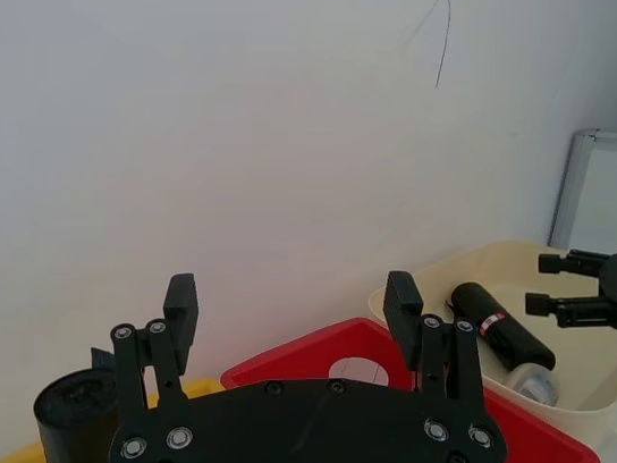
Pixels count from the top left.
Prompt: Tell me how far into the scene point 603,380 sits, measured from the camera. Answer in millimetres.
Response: 563mm

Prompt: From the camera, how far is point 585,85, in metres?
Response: 0.861m

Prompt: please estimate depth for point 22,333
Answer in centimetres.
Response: 32.9cm

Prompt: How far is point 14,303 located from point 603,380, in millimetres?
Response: 650mm

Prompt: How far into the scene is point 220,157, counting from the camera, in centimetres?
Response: 41.3cm

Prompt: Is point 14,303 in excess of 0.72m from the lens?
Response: No

